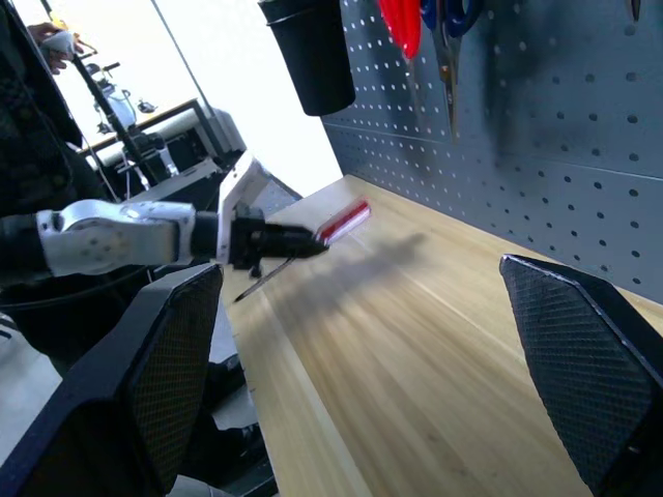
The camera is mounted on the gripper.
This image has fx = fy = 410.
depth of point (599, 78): 23.7 cm
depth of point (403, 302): 41.4 cm
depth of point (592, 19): 22.5 cm
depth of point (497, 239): 42.4 cm
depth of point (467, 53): 32.2 cm
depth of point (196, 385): 8.0 cm
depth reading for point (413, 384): 32.6 cm
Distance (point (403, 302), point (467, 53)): 23.2 cm
